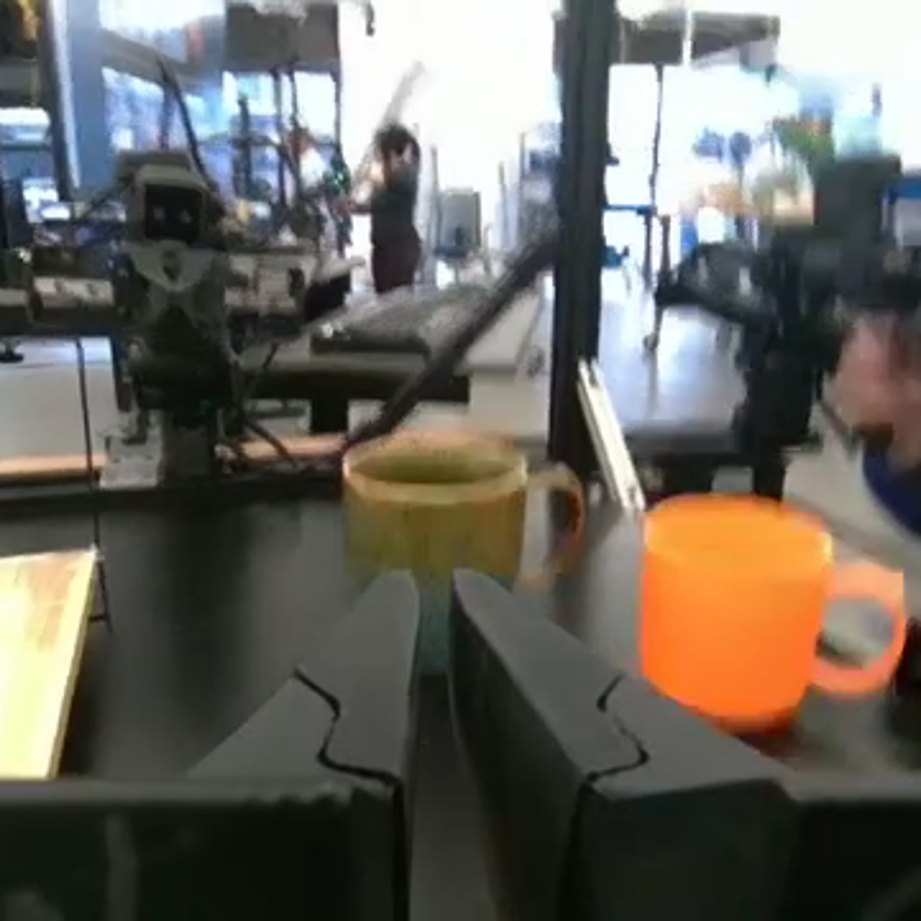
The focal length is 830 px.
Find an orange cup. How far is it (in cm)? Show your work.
Position in the image: (745, 579)
Edges: (773, 502), (773, 725)
Apparent size = 725 - 502 = 223 px
Actual size ≈ 11.1 cm
Depth = focal length * actual size / apparent size = 830 * 11.1 / 223 = 41.3 cm
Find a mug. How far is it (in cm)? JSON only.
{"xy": [438, 484], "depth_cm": 45.6}
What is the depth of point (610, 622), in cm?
50.1
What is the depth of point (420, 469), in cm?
46.1
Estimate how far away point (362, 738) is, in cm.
6.3
